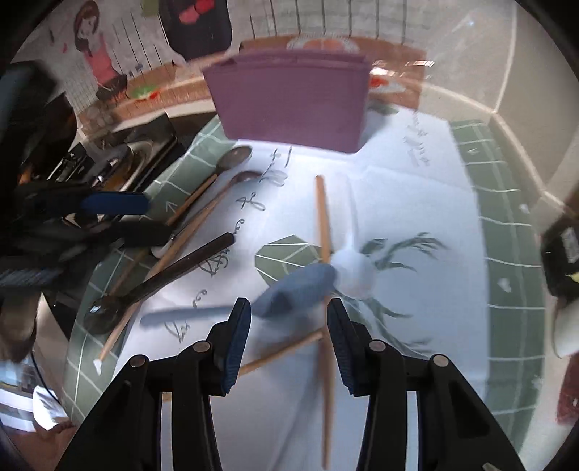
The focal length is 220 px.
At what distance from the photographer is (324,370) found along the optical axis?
127 mm

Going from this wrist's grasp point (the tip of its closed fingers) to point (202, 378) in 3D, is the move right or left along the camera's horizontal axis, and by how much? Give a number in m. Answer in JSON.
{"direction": "left", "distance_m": 0.032}

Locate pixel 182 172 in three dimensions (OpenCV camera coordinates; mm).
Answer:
(-123, -86, 229)

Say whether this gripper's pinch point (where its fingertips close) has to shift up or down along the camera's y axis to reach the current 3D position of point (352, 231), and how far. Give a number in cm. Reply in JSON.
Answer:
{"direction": "up", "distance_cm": 4.8}

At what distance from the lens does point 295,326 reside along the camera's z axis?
0.145 m

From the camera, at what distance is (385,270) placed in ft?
0.523

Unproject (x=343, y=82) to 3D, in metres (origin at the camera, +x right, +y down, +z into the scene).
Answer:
(0.049, -0.148, 0.158)

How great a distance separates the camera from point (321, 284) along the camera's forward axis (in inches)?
5.80

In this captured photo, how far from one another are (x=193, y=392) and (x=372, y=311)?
127 millimetres

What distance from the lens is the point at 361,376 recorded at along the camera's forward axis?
0.067 metres

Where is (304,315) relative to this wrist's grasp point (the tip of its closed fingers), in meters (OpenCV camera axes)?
(0.010, 0.011, 0.019)

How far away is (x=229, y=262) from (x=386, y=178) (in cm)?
17.1

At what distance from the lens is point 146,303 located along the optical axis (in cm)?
16.2

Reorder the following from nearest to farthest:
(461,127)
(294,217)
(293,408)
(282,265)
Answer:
(293,408)
(282,265)
(294,217)
(461,127)

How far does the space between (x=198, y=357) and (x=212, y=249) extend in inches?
4.88

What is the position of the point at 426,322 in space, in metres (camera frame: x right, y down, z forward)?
(0.100, 0.056, 0.133)

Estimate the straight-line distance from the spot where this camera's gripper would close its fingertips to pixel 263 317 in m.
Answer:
0.031

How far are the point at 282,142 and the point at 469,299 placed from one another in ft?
0.837

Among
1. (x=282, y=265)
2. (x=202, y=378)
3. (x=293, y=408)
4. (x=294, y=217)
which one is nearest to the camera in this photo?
(x=202, y=378)

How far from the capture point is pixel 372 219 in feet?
0.602

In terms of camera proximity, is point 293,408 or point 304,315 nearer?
point 293,408

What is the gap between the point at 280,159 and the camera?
0.771 ft

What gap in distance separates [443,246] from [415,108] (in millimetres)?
264

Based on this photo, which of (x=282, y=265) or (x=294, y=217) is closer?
(x=282, y=265)

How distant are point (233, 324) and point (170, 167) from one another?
9.07 inches

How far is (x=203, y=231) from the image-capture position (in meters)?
0.198
